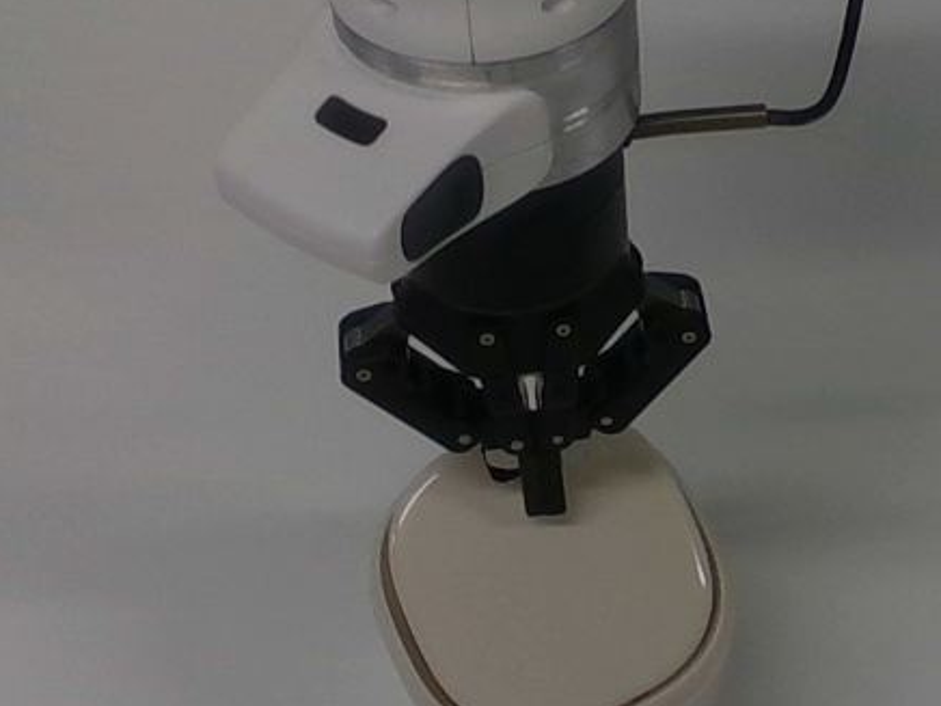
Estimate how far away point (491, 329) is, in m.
0.631
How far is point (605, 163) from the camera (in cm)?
58.4
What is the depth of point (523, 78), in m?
0.528
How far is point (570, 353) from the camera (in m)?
0.642
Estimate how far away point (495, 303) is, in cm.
59.8
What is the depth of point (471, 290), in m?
0.595
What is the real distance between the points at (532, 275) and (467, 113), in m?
0.077
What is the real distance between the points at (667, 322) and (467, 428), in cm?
8.1
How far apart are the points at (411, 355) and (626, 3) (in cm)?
16.6
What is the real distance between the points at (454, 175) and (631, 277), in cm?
11.8
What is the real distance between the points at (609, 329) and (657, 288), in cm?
2.2
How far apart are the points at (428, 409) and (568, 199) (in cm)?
12.0
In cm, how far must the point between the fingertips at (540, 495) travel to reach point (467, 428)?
5.9
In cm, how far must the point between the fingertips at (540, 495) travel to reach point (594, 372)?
6.0
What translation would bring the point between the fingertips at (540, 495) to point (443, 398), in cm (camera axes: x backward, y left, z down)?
3.8, 3.1, -3.5
